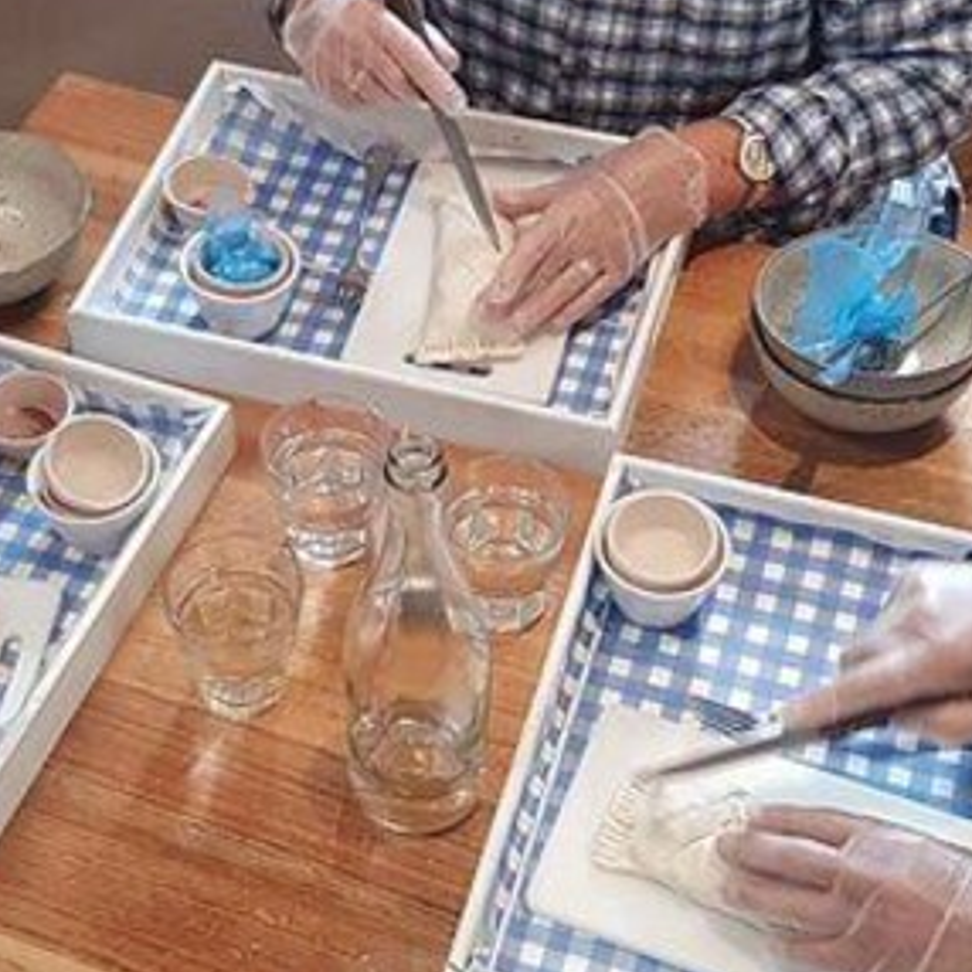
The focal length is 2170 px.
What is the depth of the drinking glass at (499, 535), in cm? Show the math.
Opposite edges: (502, 459), (502, 636)
Physical size ≈ 13.4 cm
Size in pixels = 636 − 459 = 177 px
Depth = focal length × physical size / size in pixels = 2170 × 13.4 / 177 = 164.3 cm
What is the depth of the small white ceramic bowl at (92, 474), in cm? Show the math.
Opposite edges: (132, 425), (55, 528)
Physical size ≈ 9.6 cm
Size in pixels = √((132 − 55)² + (528 − 425)²) = 129 px
Depth = focal length × physical size / size in pixels = 2170 × 9.6 / 129 = 161.5 cm
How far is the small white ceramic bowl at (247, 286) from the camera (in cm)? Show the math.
Opposite edges: (241, 217), (241, 341)
Physical size ≈ 10.1 cm
Size in pixels = 341 − 217 = 124 px
Depth = focal length × physical size / size in pixels = 2170 × 10.1 / 124 = 176.8 cm
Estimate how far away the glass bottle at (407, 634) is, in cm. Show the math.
Opposite edges: (417, 436), (417, 835)
Physical size ≈ 27.7 cm
Size in pixels = 835 − 436 = 399 px
Depth = focal length × physical size / size in pixels = 2170 × 27.7 / 399 = 150.6 cm
